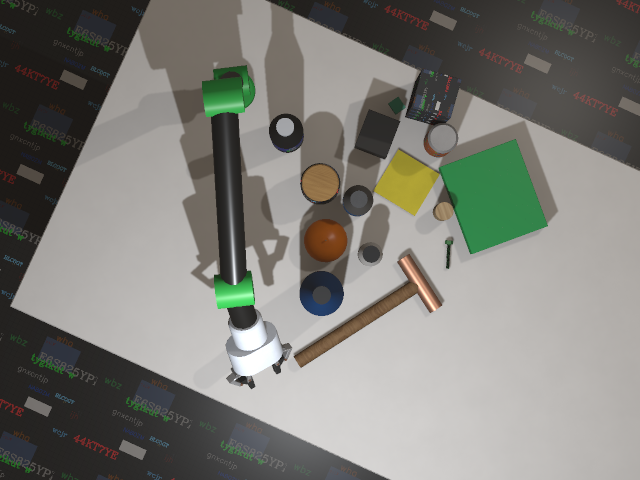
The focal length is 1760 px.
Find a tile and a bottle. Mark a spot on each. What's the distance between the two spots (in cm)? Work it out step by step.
Tile: at (406, 182), depth ≈ 317.7 cm
Bottle: at (286, 133), depth ≈ 295.2 cm
Gap in the image plane ≈ 22.5 cm
Depth gap = 317.7 − 295.2 = 22.5 cm
Straight-line distance = √(gap in the image plane² + depth gap²) = √(22.5² + 22.5²) = 31.8 cm
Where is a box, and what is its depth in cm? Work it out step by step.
Location: (377, 134)
Opposite edges: (369, 153), (384, 115)
Size in pixels = √((384 − 369)² + (153 − 115)²) = 41 px
Physical size ≈ 7.3 cm
Depth = focal length × physical size ÷ size in pixels = 1760 × 7.3 ÷ 41 = 313.4 cm
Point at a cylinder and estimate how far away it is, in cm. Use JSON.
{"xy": [443, 211], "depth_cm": 311.1}
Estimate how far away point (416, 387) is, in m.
3.179
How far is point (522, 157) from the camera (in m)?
3.140
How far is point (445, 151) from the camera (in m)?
3.051
